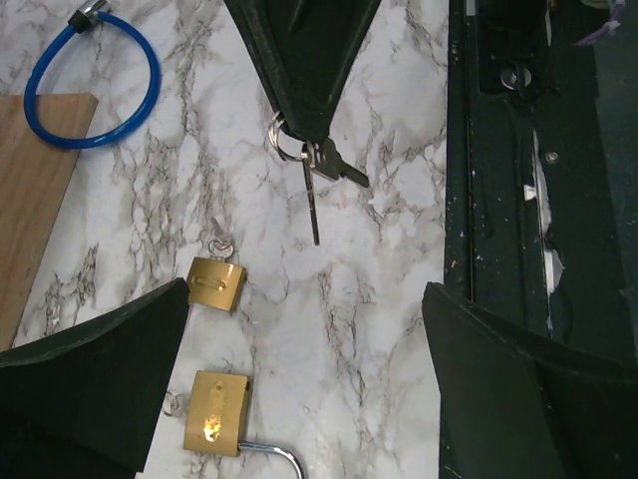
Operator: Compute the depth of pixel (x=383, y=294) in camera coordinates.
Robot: Somewhere near 14.4 in.
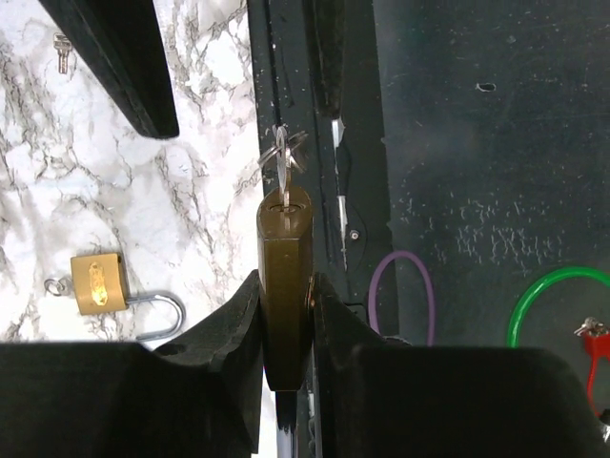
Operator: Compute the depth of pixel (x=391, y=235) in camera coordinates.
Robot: Somewhere near 18.3 in.
